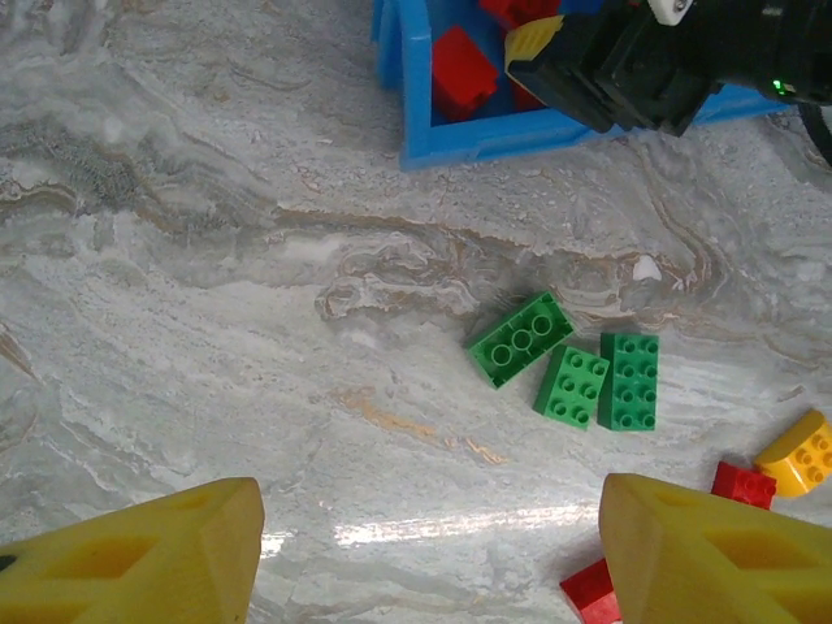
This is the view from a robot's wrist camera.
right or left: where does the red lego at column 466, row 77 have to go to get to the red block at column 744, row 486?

right

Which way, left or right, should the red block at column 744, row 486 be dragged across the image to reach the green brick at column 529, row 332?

left

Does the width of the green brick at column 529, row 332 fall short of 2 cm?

nope

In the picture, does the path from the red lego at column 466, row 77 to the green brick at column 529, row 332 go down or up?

down

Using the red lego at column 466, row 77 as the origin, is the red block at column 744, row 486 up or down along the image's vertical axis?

down

